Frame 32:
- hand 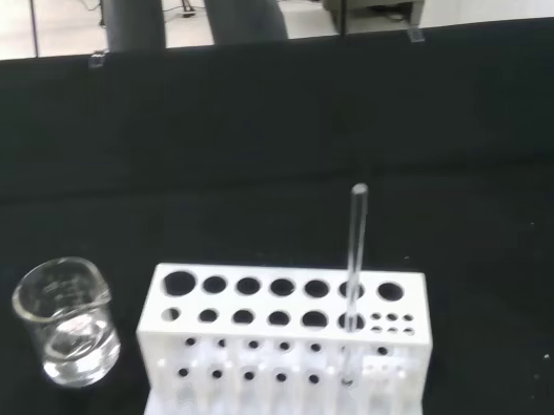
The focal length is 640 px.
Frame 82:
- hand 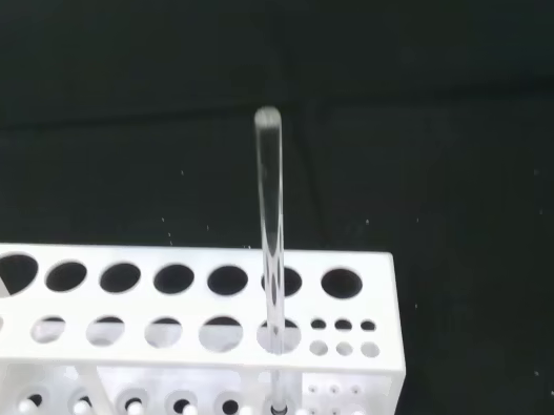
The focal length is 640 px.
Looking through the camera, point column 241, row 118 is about 56.0 cm away.
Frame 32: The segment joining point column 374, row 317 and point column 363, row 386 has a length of 5.4 cm.
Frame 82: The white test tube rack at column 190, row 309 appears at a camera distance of 32.5 cm.
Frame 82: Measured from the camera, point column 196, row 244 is 46.5 cm away.
